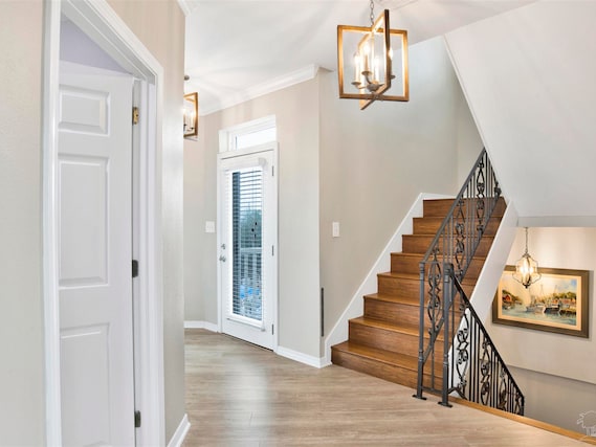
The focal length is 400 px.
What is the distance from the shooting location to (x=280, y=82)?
13.2 feet

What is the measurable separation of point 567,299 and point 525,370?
45.4 inches

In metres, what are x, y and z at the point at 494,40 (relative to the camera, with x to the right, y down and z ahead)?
(1.47, -1.37, 2.95)

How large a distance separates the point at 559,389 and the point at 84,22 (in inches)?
249

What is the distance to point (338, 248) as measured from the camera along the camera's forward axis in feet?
12.9

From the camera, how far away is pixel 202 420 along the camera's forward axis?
2.72 meters

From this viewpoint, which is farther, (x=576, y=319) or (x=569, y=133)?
(x=576, y=319)

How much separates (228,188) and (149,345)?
288 cm

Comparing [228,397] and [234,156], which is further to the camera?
[234,156]

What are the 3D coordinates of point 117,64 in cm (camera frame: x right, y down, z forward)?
(-89, -79, 197)

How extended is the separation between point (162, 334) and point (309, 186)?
6.90 feet

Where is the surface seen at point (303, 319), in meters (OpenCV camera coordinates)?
(0.05, 0.94, 3.87)

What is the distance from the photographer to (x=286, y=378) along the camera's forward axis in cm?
345

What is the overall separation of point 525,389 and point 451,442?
12.6 feet

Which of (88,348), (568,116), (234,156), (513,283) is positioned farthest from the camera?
(513,283)

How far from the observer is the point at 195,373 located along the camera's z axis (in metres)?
3.59

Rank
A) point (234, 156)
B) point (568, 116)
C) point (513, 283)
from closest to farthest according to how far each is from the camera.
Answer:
point (568, 116)
point (234, 156)
point (513, 283)

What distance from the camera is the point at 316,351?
12.3 feet

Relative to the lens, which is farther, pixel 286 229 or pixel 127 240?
pixel 286 229

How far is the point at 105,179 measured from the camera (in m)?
1.94

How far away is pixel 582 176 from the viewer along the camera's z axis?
3.40m

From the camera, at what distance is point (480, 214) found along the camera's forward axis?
4510 millimetres

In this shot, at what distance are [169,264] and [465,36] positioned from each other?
2749 millimetres
